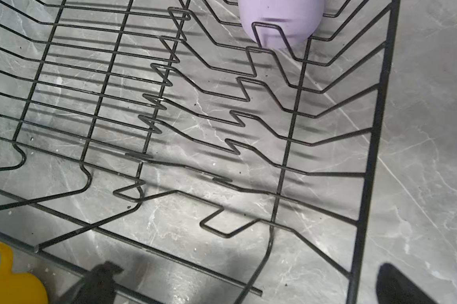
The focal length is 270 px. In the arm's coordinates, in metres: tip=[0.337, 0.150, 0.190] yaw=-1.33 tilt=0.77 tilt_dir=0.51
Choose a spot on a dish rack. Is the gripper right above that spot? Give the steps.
Dish rack: at (135, 139)
Where the gripper would land: (282, 231)
Error right in the image ~ -0.170 m
Error up in the image ~ 0.092 m
Image right, in the arm's axes = (cos(yaw), sin(yaw)) = (cos(-1.33), sin(-1.33)) = (0.238, -0.971)
Image up, in the arm's axes = (-sin(yaw), cos(yaw)) = (0.971, 0.238)
Move = error right * image right + error up * image up = -0.170 * (0.238, -0.971) + 0.092 * (0.971, 0.238) = (0.049, 0.187) m
Goal = tip + move = (0.337, 0.150) + (0.049, 0.187) = (0.386, 0.337) m
Distance to move = sqrt(0.049**2 + 0.187**2) = 0.193 m
Lined up (within 0.02 m)? 0.193 >= 0.02, so no
